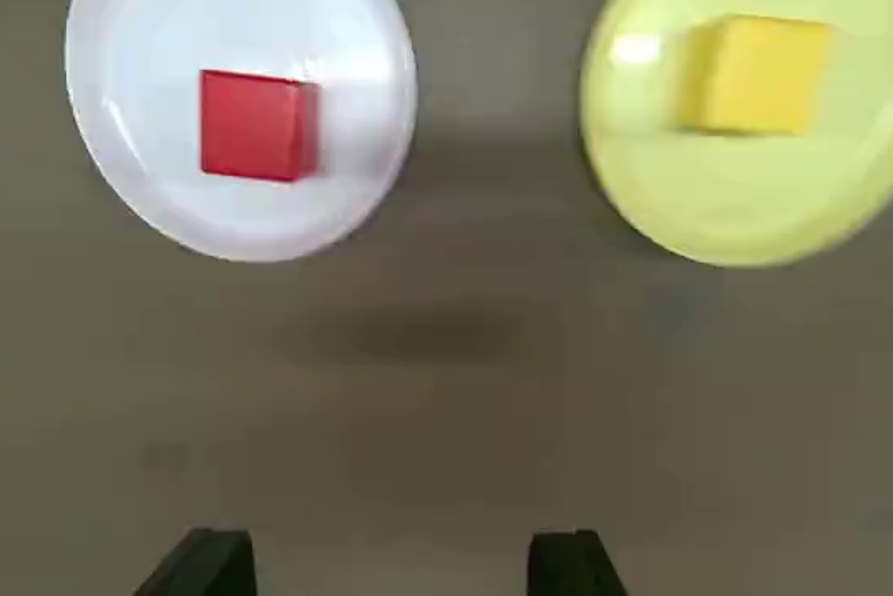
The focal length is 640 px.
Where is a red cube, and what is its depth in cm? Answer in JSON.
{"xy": [259, 120], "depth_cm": 30.6}
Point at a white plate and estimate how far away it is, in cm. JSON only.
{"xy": [168, 7], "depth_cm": 33.5}
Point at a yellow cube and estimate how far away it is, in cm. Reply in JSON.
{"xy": [754, 68], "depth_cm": 29.4}
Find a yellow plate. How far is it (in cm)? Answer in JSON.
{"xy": [727, 201], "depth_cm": 35.9}
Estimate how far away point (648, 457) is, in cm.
42.4
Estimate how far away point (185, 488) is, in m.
0.444
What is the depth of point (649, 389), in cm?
40.7
